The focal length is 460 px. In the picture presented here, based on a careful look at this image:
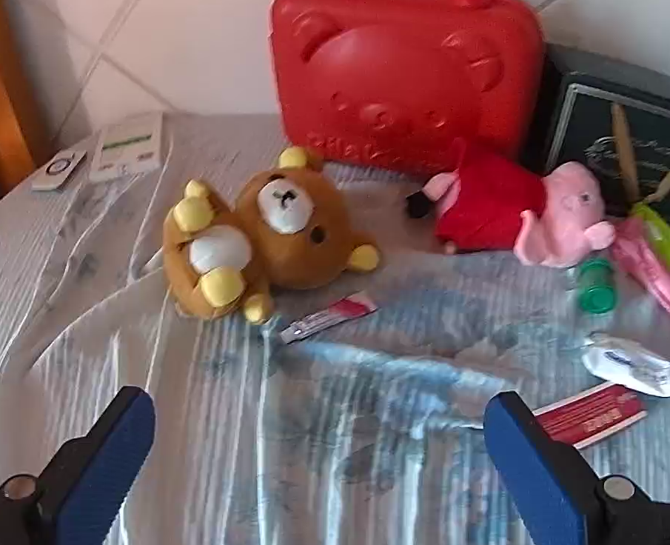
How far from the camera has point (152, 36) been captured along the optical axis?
1.864 ft

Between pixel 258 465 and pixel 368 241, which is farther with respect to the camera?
pixel 368 241

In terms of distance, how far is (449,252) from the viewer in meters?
0.454

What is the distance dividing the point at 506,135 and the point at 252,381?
1.148 ft

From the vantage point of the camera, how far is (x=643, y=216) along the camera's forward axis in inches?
18.38

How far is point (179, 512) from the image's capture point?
0.280m

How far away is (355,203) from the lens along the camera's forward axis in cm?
50.9

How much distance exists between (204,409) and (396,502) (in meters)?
0.164

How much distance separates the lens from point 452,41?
0.381 metres

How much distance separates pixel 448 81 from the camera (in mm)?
410

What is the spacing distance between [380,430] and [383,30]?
0.361m

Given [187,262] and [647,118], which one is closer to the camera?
[187,262]

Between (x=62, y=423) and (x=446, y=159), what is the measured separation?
0.465 m

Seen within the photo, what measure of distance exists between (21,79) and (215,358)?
57.8cm

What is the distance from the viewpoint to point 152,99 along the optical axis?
64.6 cm

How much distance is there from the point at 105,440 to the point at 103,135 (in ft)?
2.170

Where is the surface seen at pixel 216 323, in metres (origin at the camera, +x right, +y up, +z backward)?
(-0.106, -0.047, -0.399)

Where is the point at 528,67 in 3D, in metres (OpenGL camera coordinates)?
(0.192, 0.201, -0.387)

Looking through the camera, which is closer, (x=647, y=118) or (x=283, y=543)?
(x=283, y=543)

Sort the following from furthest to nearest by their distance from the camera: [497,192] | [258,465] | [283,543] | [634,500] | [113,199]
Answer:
[113,199] → [497,192] → [258,465] → [283,543] → [634,500]

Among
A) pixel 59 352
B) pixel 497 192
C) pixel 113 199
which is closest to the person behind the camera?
pixel 59 352

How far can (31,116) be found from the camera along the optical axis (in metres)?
0.594

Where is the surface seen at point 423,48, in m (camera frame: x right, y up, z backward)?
(0.088, 0.215, -0.396)
